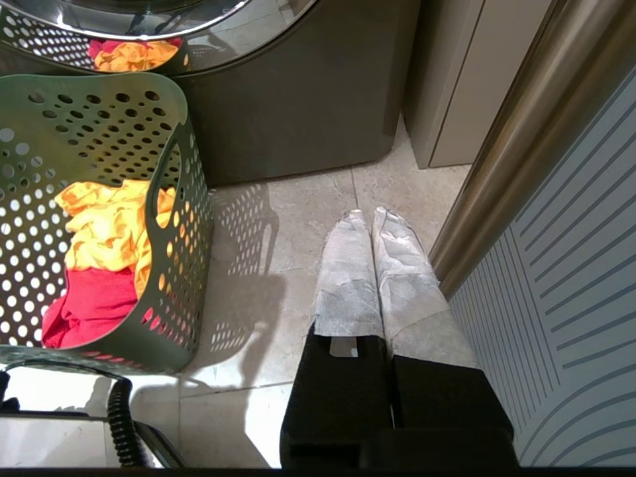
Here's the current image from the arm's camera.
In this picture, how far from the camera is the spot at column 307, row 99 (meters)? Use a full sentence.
From where the picture was taken, the spot at column 307, row 99 is about 0.656 meters away.
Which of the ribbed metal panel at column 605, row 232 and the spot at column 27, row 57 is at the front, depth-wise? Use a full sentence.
In this photo, of the ribbed metal panel at column 605, row 232 and the spot at column 27, row 57, the one closer to the camera is the ribbed metal panel at column 605, row 232.
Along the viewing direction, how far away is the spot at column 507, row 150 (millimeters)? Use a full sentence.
The depth of the spot at column 507, row 150 is 262 millimeters.
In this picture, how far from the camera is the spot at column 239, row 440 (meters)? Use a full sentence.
The spot at column 239, row 440 lies at roughly 0.645 meters from the camera.
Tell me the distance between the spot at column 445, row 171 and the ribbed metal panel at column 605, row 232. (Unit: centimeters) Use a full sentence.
The spot at column 445, row 171 and the ribbed metal panel at column 605, row 232 are 65.5 centimeters apart.
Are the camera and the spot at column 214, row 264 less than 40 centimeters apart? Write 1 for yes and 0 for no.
0
